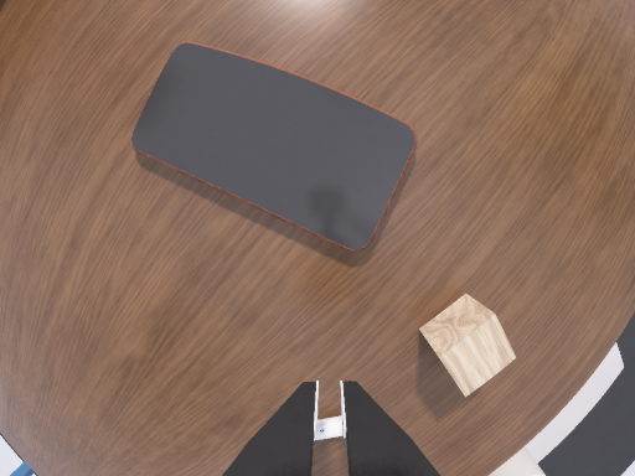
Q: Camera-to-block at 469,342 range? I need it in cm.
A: 12.7 cm
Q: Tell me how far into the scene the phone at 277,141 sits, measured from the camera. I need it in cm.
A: 14.5 cm
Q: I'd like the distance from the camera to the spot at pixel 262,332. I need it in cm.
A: 16.7 cm
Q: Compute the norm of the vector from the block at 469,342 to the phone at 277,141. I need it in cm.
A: 14.2 cm
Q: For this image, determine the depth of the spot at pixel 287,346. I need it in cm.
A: 16.7 cm
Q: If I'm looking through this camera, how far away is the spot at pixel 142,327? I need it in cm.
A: 17.0 cm
